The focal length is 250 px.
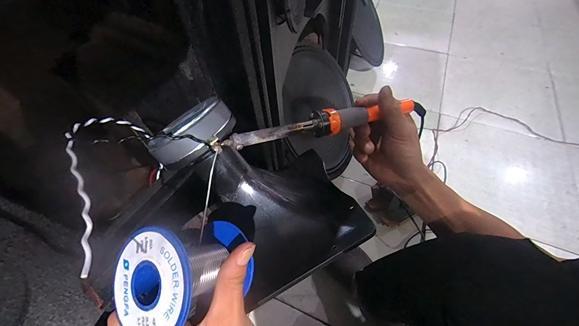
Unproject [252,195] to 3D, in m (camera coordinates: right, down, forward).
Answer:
(-0.036, 0.033, 0.250)

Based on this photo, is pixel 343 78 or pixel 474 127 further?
pixel 474 127

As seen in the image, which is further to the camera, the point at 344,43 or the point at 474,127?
the point at 474,127

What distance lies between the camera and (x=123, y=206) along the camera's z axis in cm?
22.5

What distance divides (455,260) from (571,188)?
54.4 cm

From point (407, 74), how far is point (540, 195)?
59.6 centimetres

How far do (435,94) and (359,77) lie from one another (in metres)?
0.289

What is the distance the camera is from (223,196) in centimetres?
24.8

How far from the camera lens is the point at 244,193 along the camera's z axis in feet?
0.819

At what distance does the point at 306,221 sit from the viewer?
9.58 inches

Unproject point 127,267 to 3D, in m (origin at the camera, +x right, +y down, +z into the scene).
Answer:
(-0.100, 0.064, 0.155)

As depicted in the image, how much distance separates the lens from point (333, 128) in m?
0.237

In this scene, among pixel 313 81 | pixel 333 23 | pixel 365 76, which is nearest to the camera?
pixel 333 23

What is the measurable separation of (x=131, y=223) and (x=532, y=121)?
122.3 centimetres

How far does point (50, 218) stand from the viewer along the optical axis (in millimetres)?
165

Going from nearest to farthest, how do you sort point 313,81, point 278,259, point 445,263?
point 278,259
point 445,263
point 313,81

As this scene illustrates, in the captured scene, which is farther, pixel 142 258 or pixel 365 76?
pixel 365 76

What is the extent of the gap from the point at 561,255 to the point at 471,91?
0.646 m

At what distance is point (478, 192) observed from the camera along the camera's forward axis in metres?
0.755

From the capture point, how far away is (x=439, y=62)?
3.573 feet

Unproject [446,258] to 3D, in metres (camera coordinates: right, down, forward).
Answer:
(0.344, 0.208, 0.550)

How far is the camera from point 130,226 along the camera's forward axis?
22.9cm

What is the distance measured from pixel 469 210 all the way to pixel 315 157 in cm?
21.3
